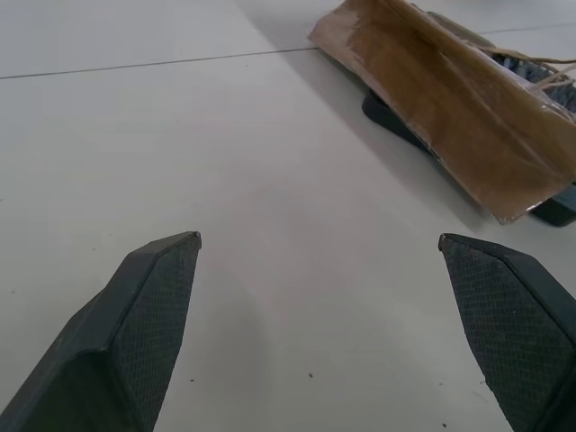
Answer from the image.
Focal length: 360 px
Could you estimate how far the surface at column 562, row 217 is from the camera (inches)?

9.4

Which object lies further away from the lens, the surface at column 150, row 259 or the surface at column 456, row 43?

surface at column 456, row 43

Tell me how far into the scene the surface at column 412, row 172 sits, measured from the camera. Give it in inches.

9.5

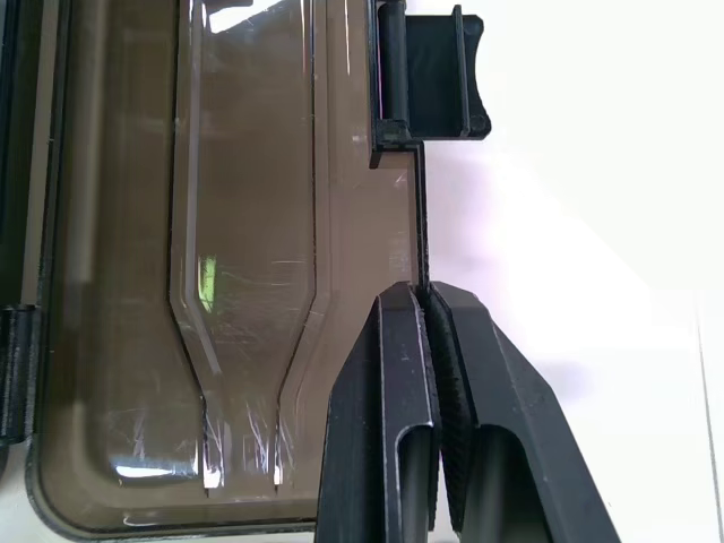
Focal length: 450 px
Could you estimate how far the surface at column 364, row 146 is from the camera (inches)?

4.7

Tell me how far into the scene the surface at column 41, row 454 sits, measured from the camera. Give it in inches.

4.1

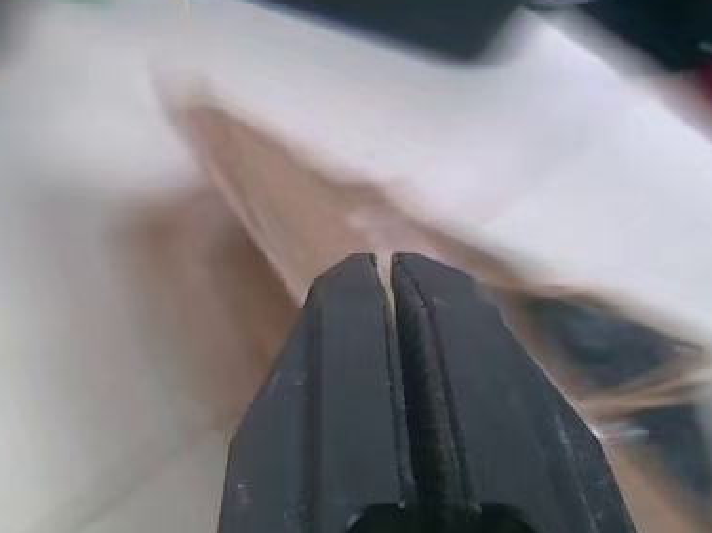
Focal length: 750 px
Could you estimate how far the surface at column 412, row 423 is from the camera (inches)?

2.6

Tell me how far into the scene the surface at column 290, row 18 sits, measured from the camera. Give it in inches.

18.5

